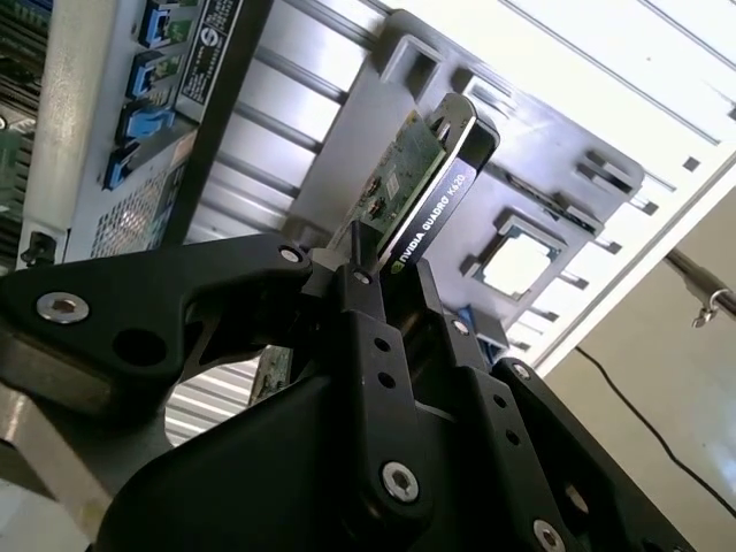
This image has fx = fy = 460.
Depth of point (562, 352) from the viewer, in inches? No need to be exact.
17 inches.
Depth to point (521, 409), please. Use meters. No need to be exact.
0.11 meters.
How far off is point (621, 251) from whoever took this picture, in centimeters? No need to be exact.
37 centimeters.
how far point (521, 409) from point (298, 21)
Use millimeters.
275 millimeters.
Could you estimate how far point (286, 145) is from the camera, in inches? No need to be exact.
13 inches.
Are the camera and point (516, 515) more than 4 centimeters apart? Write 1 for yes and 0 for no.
1
